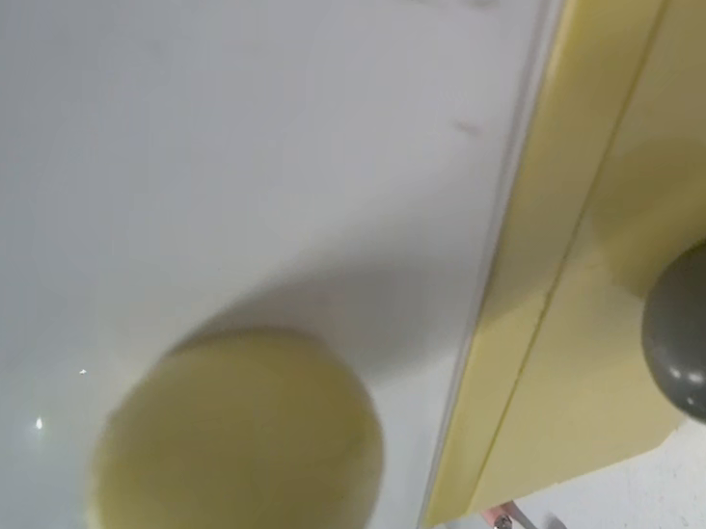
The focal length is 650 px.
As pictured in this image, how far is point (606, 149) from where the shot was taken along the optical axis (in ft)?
0.246

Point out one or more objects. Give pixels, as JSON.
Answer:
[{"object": "yellow knob", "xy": [237, 472]}]

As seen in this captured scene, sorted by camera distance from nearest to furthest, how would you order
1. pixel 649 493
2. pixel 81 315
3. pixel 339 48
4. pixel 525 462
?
1. pixel 339 48
2. pixel 81 315
3. pixel 525 462
4. pixel 649 493

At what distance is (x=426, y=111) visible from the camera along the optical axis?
65 millimetres

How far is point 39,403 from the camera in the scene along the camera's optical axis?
9.0cm

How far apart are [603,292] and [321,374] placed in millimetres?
46

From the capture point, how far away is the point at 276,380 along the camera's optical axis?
84 millimetres

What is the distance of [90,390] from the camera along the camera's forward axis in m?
0.090

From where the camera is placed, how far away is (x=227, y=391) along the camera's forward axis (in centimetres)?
8.3

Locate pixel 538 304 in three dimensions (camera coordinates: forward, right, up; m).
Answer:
(0.099, 0.029, -0.006)

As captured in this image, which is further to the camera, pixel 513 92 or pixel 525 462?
pixel 525 462

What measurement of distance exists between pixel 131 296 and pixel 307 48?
0.034 metres

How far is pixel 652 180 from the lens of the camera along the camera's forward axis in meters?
0.082

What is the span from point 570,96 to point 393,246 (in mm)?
28

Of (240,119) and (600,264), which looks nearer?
(240,119)

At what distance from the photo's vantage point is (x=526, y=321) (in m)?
0.102

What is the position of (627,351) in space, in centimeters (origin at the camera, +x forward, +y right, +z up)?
(11.7, 5.2, -1.6)

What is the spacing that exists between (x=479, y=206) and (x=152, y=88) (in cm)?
3.7
